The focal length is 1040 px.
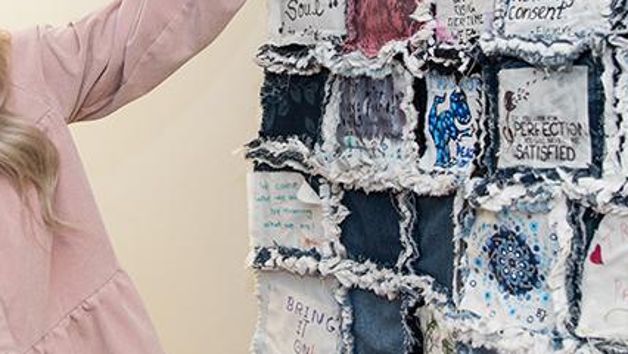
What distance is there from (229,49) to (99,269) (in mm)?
450

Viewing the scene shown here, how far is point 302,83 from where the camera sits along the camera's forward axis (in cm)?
126

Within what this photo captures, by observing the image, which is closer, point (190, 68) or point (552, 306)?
point (552, 306)

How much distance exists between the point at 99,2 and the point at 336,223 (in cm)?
93

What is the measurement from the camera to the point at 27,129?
50.2 inches

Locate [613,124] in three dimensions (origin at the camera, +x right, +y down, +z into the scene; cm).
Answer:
(26, -5, 92)

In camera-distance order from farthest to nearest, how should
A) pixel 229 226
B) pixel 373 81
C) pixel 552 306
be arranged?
pixel 229 226, pixel 373 81, pixel 552 306

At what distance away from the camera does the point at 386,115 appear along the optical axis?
1.15 m

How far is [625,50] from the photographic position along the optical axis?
0.91 meters

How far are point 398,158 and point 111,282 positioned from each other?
44 cm

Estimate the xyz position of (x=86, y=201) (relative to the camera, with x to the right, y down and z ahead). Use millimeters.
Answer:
(-295, 31, 1336)

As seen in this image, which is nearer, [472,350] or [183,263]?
[472,350]

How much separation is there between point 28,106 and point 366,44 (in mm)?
462

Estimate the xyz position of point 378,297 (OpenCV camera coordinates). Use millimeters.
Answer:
(71, 134, 1183)

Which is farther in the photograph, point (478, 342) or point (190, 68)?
point (190, 68)

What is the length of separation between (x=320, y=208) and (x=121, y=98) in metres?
0.35

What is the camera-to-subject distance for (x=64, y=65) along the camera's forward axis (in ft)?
4.49

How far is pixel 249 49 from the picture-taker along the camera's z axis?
158 cm

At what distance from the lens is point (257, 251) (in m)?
1.32

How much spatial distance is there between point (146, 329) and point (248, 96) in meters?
0.41

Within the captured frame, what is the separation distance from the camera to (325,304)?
124cm

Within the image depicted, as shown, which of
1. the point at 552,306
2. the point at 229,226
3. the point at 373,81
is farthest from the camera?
the point at 229,226

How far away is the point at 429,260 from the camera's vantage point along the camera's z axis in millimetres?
1120
